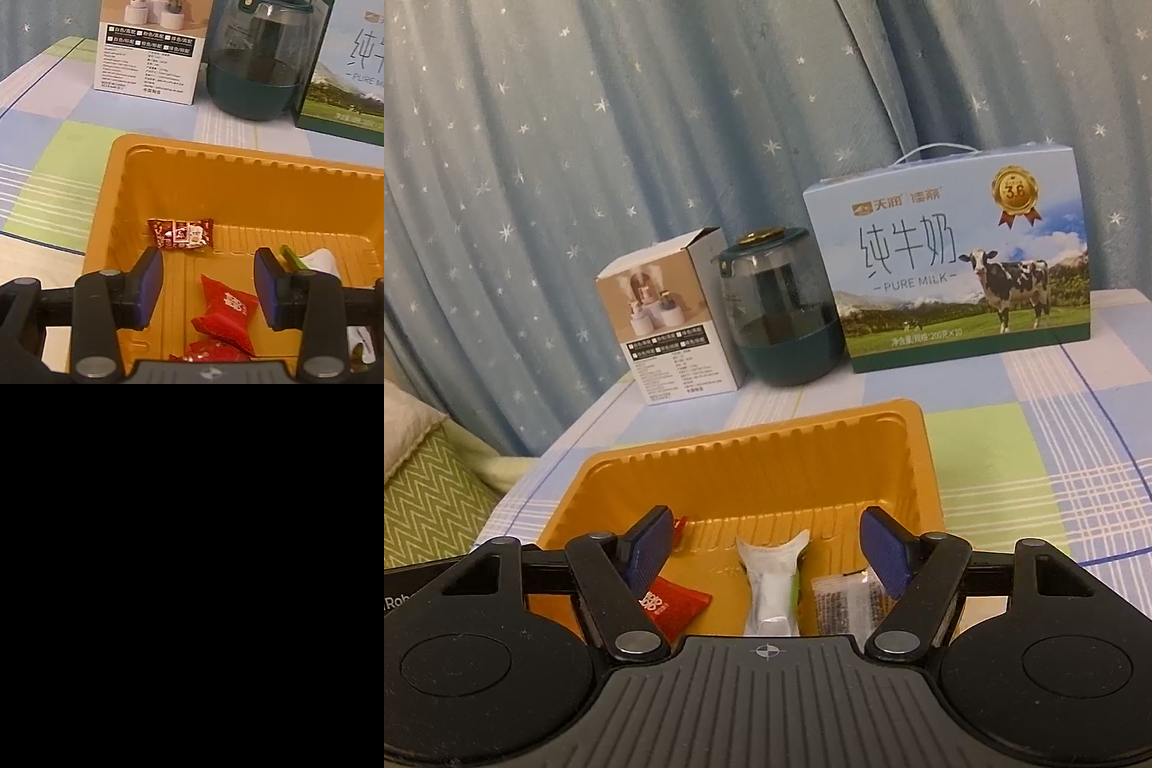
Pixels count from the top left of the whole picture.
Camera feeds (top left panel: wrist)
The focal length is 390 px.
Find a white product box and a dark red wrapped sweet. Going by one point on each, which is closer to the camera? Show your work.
White product box: at (158, 23), depth: about 45.0 cm
Dark red wrapped sweet: at (180, 233), depth: about 30.2 cm
Depths: 30.2 < 45.0
Closer to the camera: dark red wrapped sweet
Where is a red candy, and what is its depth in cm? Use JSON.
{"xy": [226, 313], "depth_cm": 23.6}
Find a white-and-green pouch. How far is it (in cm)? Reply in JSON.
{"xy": [317, 260], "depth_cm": 31.3}
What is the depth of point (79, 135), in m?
0.41
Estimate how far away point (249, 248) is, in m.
0.32
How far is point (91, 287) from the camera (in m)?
0.09
